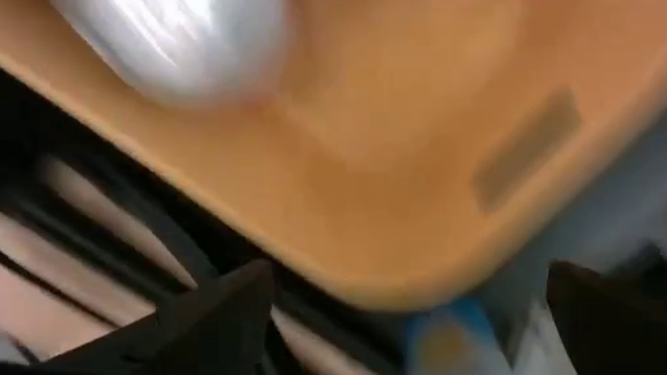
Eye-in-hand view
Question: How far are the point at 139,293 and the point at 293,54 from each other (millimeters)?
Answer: 188 mm.

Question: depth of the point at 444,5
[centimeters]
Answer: 24 cm.

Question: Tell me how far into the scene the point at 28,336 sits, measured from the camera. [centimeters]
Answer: 33 cm.

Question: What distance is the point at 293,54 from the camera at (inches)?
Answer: 10 in.

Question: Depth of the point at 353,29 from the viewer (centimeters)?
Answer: 25 cm.

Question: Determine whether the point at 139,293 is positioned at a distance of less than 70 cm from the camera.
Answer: Yes.

